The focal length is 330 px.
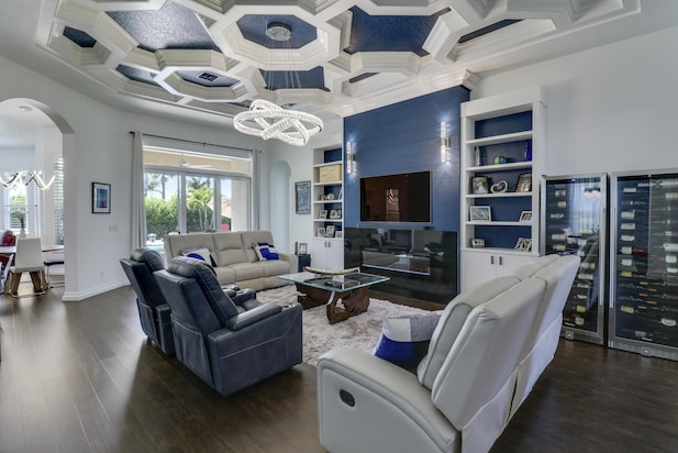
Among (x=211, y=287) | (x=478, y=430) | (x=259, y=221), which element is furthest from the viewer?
(x=259, y=221)

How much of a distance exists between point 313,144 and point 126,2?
4.32 metres

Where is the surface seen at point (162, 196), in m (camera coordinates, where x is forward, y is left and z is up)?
(6.95, 3.70, 0.63)

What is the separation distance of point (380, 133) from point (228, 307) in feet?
14.1

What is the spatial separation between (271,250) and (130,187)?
2980 mm

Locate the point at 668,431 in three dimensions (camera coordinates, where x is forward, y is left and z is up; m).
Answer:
(2.08, -2.02, -1.26)

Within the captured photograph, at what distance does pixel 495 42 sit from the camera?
13.2ft

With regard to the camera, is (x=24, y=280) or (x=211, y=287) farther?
(x=24, y=280)

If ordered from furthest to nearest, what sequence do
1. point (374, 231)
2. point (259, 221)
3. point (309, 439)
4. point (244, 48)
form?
point (259, 221) → point (374, 231) → point (244, 48) → point (309, 439)

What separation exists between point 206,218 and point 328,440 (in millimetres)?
6679

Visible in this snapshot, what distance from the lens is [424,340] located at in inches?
66.3

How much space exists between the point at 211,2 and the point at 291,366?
11.0 feet

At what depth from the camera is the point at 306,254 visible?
23.0ft

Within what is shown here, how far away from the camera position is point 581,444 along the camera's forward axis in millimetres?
1954

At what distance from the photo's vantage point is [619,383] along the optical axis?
8.79 ft

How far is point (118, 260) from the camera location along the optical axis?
6.11 meters

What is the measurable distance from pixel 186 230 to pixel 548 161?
266 inches

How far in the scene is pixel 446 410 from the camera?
4.42ft

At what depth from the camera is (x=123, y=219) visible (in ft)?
20.4

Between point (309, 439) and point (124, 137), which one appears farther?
point (124, 137)

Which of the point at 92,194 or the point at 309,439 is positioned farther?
the point at 92,194

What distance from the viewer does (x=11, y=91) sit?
4.12 meters

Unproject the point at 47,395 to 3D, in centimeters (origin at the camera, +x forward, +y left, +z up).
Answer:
(245, 215, -124)
